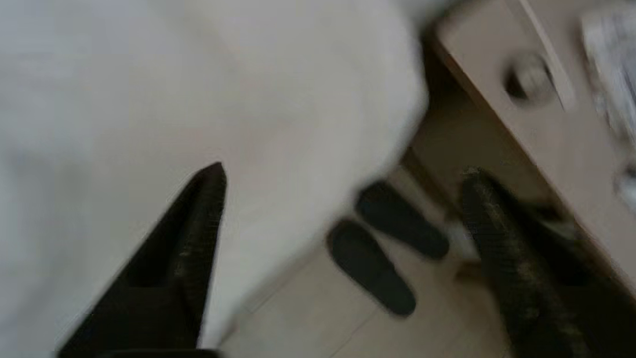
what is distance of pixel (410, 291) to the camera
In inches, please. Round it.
about 39 inches

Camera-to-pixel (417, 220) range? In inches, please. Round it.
about 38 inches

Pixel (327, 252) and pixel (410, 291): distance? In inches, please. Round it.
about 10 inches

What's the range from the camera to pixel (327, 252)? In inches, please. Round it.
about 38 inches

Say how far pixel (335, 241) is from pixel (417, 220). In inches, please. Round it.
about 9 inches

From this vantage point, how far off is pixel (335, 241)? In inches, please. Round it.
about 37 inches

